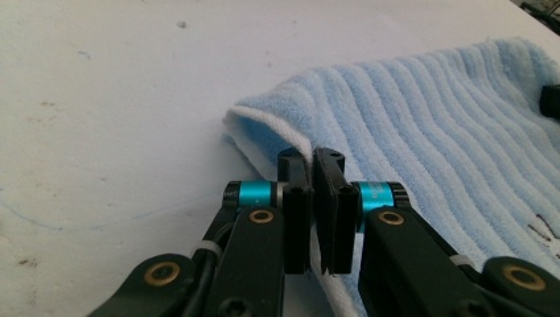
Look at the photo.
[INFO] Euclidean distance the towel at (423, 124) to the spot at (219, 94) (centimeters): 13
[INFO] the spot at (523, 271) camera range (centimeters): 6
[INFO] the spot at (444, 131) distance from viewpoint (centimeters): 19
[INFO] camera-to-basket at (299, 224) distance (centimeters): not in frame
